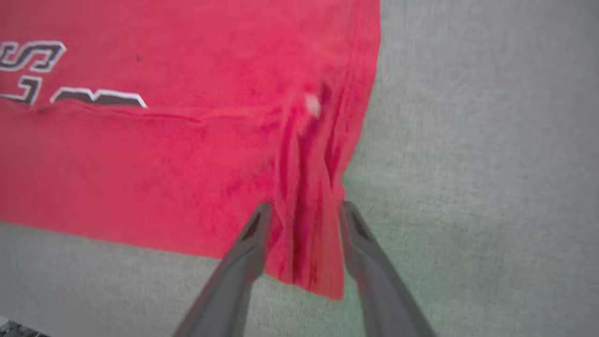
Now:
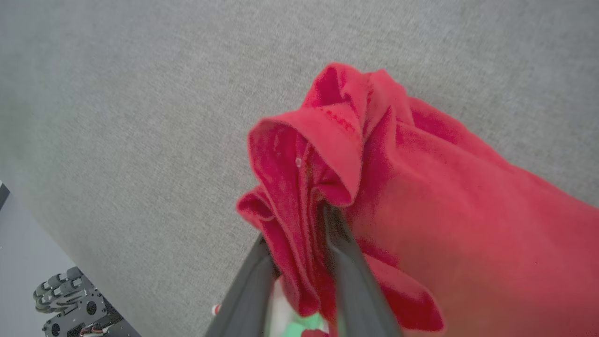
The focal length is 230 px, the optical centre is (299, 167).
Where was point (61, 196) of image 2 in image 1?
out of view
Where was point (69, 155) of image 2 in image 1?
out of view
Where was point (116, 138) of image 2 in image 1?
out of view
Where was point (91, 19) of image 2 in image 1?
out of view
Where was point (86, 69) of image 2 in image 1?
out of view
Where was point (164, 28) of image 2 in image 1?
out of view
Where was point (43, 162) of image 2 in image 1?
out of view
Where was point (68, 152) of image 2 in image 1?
out of view
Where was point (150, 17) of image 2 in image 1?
out of view
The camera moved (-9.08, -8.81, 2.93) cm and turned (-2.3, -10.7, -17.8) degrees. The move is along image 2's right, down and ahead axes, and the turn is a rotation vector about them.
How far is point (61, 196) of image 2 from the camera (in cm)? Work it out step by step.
Match in image 1: out of view, so can't triangulate
Depth by eye: about 20.3 cm
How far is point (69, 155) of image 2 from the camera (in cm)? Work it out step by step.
Match in image 1: out of view, so can't triangulate
Depth by eye: about 20.0 cm
